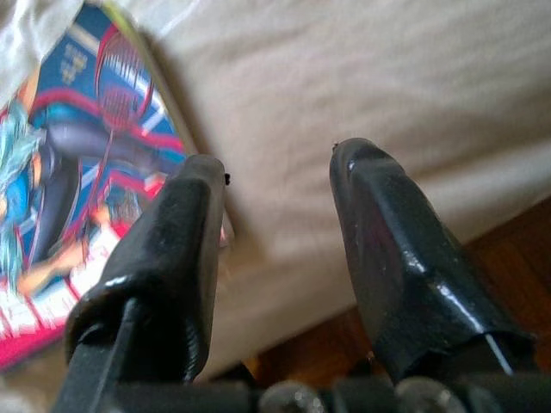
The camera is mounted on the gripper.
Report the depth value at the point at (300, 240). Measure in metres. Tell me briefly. The point at (300, 240) is at a depth of 0.168 metres.
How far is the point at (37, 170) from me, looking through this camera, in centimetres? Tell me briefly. Looking through the camera, the point at (37, 170) is about 21.8 centimetres away.
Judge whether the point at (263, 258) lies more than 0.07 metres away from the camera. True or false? true
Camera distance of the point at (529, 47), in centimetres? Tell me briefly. From the lens, the point at (529, 47) is about 13.2 centimetres away.
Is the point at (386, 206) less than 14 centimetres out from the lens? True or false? true
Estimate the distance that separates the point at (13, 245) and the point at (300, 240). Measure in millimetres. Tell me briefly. From the point at (13, 245) to the point at (300, 240) it is 189 millimetres.
